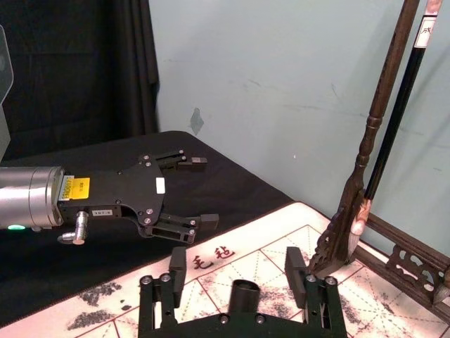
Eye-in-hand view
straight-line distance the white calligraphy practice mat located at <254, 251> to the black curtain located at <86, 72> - 746mm
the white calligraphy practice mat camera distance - 380mm
